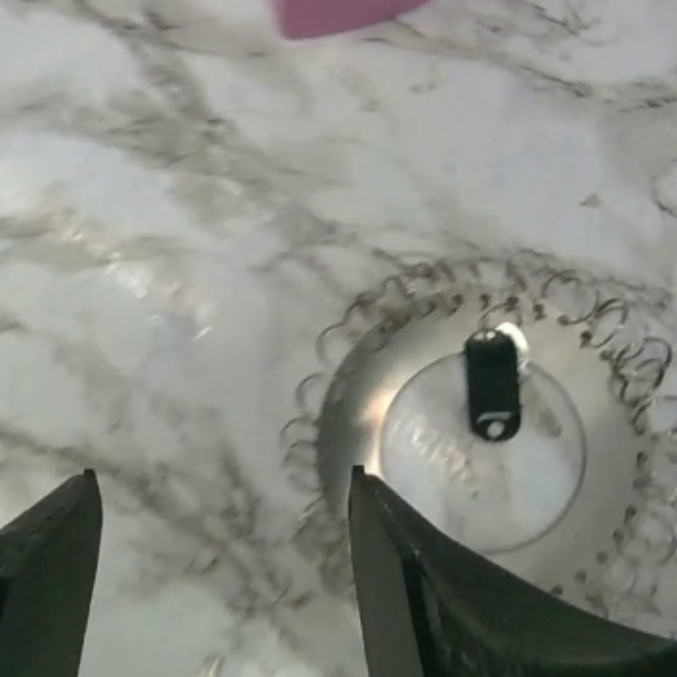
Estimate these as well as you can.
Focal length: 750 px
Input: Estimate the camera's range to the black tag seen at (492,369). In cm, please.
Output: Somewhere near 31.8 cm.
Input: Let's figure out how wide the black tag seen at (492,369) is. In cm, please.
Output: 2.1 cm, roughly.
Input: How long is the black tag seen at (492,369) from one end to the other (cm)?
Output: 4.6 cm end to end.
